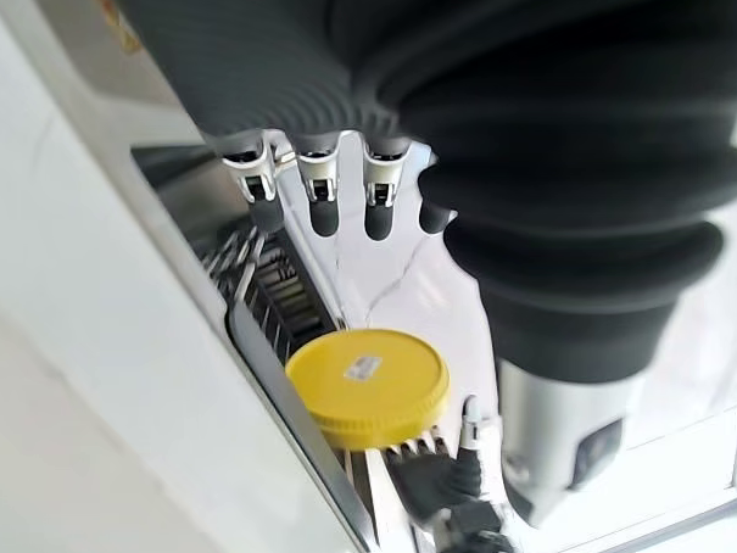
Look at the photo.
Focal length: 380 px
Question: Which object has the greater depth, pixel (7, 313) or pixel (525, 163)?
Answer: pixel (7, 313)

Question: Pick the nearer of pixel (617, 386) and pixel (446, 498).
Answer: pixel (617, 386)

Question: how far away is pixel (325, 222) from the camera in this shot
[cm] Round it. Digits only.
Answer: 18

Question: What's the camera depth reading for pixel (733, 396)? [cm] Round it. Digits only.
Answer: 101

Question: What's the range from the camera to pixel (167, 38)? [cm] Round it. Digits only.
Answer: 7

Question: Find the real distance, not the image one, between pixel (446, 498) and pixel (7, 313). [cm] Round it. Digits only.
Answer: 31

